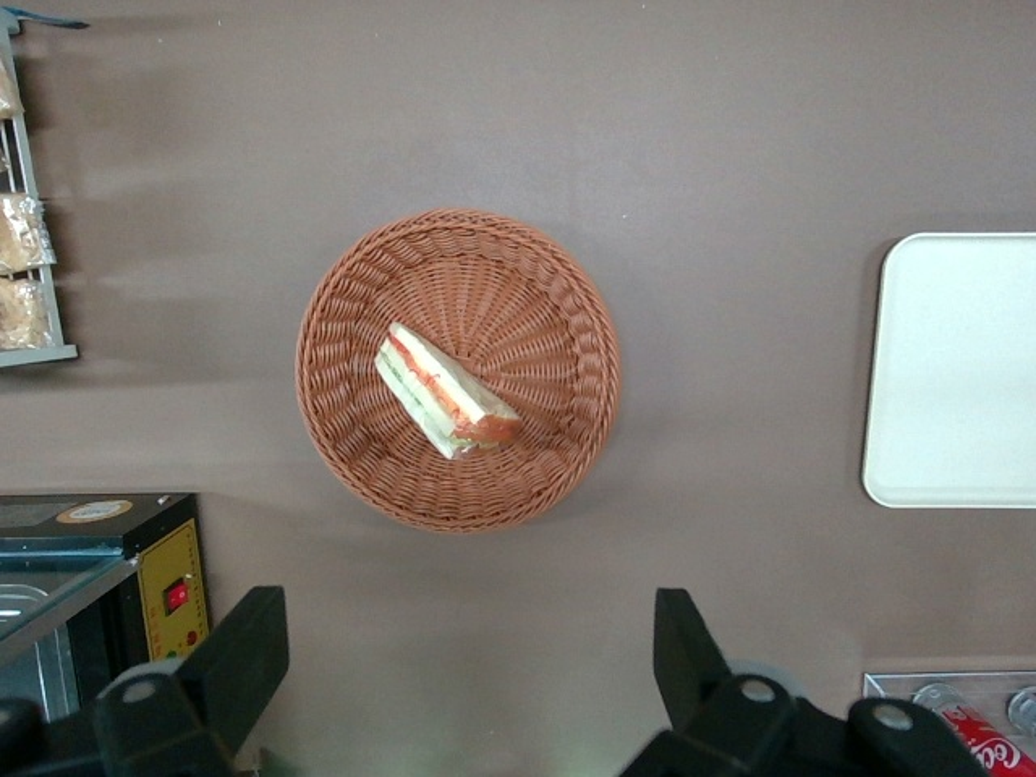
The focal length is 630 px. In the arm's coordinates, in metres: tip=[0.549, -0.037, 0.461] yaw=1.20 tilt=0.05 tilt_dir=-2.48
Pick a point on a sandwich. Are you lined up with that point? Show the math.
Sandwich: at (442, 394)
Where the gripper would land: (526, 385)
Error right in the image ≈ -0.067 m
Error up in the image ≈ 0.004 m
Image right, in the arm's axes = (cos(yaw), sin(yaw)) = (cos(1.20), sin(1.20)) = (0.362, 0.932)
Image up, in the arm's axes = (-sin(yaw), cos(yaw)) = (-0.932, 0.362)
Move = error right × image right + error up × image up = -0.067 × (0.362, 0.932) + 0.004 × (-0.932, 0.362) = (-0.028, -0.061) m
Goal = tip + move = (0.549, -0.037) + (-0.028, -0.061) = (0.521, -0.098) m
Length of the move = √((-0.028)² + (-0.061)²) = 0.067 m
Lined up (within 0.02 m)? 0.067 ≥ 0.02, so no
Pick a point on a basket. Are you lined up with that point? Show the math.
Basket: at (541, 275)
Where the gripper would land: (526, 385)
Error right in the image ≈ 0.015 m
Error up in the image ≈ 0.102 m
Image right, in the arm's axes = (cos(yaw), sin(yaw)) = (cos(1.20), sin(1.20)) = (0.362, 0.932)
Image up, in the arm's axes = (-sin(yaw), cos(yaw)) = (-0.932, 0.362)
Move = error right × image right + error up × image up = 0.015 × (0.362, 0.932) + 0.102 × (-0.932, 0.362) = (-0.090, 0.051) m
Goal = tip + move = (0.549, -0.037) + (-0.090, 0.051) = (0.459, 0.014) m
Length of the move = √((-0.090)² + 0.051²) = 0.103 m
Lined up (within 0.02 m)? 0.103 ≥ 0.02, so no
